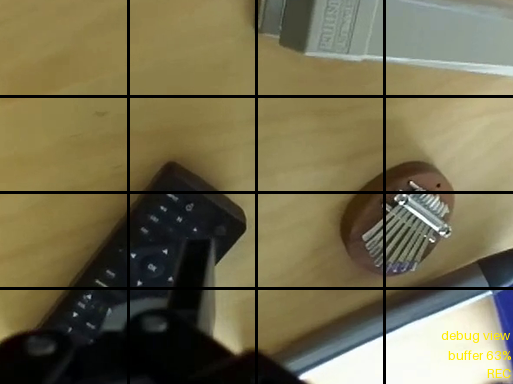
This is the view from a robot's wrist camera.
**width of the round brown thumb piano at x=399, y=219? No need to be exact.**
3 inches

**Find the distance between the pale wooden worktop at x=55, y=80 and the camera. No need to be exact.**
13 inches

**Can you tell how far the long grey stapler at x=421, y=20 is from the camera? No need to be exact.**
11 inches

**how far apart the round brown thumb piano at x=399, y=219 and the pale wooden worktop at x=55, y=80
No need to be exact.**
8 inches

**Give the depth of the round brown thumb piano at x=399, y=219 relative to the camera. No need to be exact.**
14 inches

